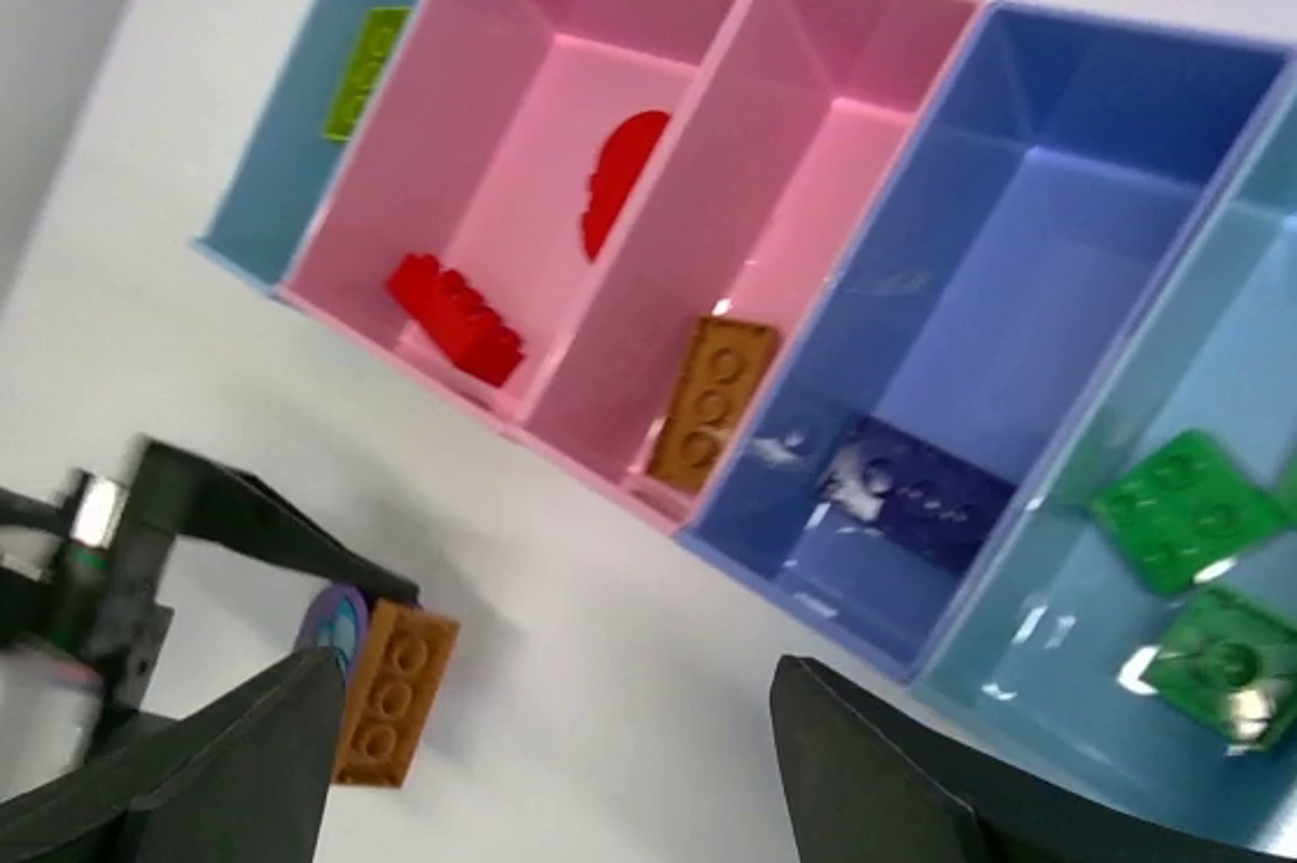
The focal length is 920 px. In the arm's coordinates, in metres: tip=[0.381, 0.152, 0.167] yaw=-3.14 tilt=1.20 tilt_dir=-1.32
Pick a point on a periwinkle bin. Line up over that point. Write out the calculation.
Periwinkle bin: at (1071, 157)
Going straight down, the gripper lands at: (845, 733)
Error right in the picture ≈ 0.089 m
Error up in the picture ≈ 0.172 m
Picture right, in the arm's axes = (cos(yaw), sin(yaw)) = (cos(-3.14), sin(-3.14)) = (-1.000, -0.002)
Picture up, in the arm's axes = (-sin(yaw), cos(yaw)) = (0.002, -1.000)
Move = error right · picture right + error up · picture up = 0.089 · (-1.000, -0.002) + 0.172 · (0.002, -1.000) = (-0.089, -0.172) m
Target = tip + move = (0.381, 0.152) + (-0.089, -0.172) = (0.292, -0.020) m
Length of the move = √((-0.089)² + (-0.172)²) = 0.194 m
Already lined up (within 0.02 m)? 0.194 ≥ 0.02, so no
